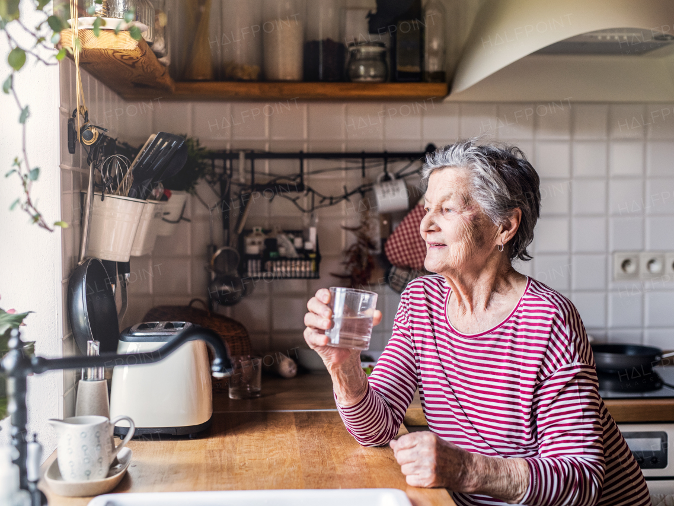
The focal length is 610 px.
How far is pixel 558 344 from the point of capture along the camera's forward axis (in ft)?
3.79

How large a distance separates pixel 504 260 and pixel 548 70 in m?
1.04

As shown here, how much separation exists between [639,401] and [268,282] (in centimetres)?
116

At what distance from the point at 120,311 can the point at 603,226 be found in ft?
5.30

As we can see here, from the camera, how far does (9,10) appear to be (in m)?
0.81

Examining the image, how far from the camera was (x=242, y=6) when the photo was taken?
1.93 meters

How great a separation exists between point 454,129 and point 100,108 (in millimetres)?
1125

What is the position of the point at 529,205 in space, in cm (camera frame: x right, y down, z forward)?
(41, -10, 130)

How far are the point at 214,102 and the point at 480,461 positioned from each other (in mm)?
1428

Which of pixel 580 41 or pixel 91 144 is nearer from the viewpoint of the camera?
pixel 91 144

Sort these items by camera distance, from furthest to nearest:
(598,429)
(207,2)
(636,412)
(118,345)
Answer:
(207,2), (636,412), (118,345), (598,429)

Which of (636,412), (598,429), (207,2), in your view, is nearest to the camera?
(598,429)

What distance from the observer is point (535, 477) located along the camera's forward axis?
3.37ft

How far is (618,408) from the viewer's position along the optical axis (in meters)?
1.58

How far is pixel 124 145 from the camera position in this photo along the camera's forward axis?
1.65 metres

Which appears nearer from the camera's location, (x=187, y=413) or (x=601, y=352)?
(x=187, y=413)

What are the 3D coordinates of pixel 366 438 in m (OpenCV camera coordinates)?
(0.06, 0.37, 1.21)

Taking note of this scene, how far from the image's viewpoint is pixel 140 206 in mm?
1408

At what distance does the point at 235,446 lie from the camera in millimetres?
1230

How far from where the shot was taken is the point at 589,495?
1.05 metres

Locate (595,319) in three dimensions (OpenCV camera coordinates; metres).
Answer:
(0.91, 0.23, 2.13)

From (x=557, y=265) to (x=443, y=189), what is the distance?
40.2 inches

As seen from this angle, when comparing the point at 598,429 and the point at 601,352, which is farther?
the point at 601,352
